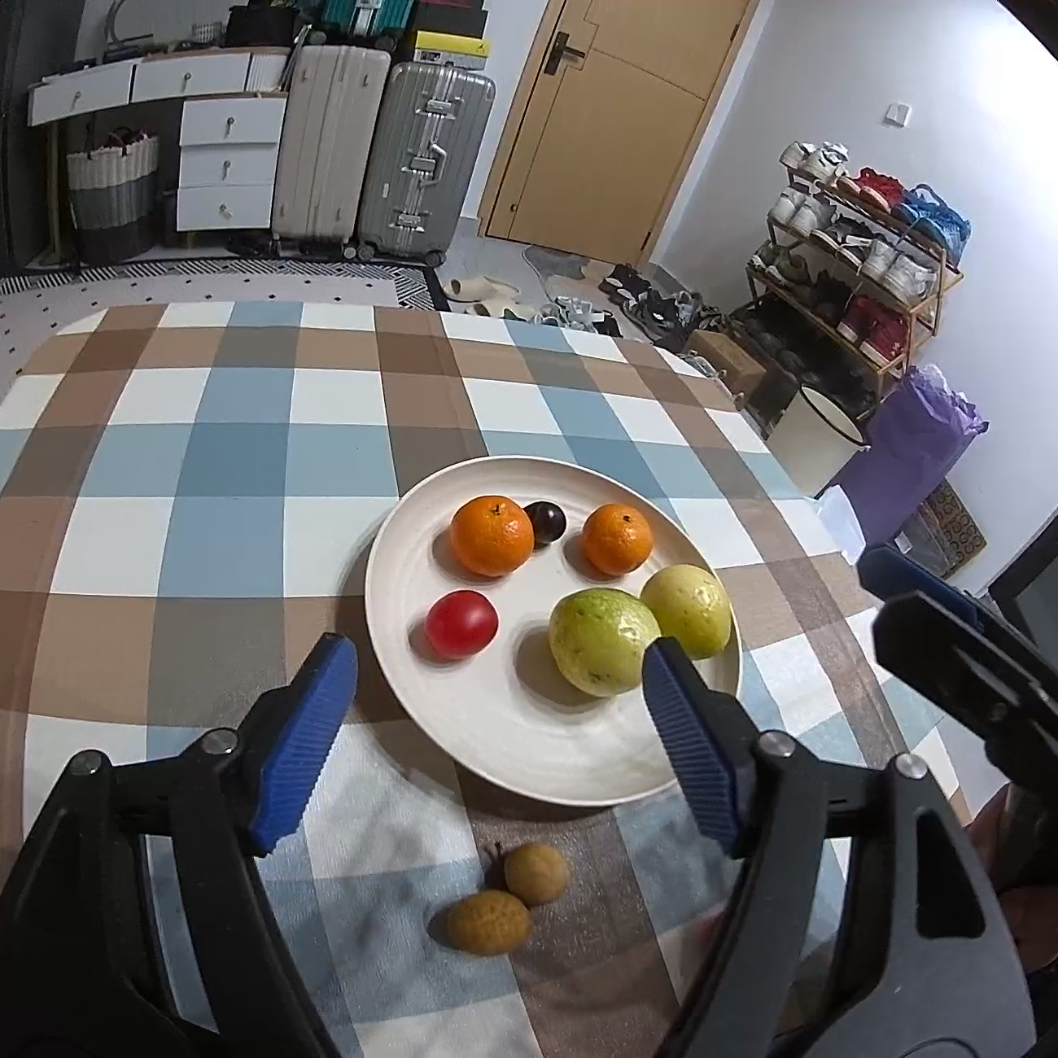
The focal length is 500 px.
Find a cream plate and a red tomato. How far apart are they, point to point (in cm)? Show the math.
Cream plate: pixel (501, 710), depth ≈ 26.5 cm
Red tomato: pixel (461, 626), depth ≈ 26.2 cm
Gap in the image plane ≈ 5.5 cm
Depth gap = 26.5 - 26.2 = 0.3 cm
Distance = √(gap in the image plane² + depth gap²) = √(5.5² + 0.3²) = 5.5 cm
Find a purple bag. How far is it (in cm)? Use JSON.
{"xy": [917, 435], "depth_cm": 119.9}
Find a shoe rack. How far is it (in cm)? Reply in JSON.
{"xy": [880, 222], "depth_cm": 128.2}
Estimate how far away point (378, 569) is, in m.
0.278
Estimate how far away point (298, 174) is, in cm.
155.8
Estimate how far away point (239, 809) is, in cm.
6.4
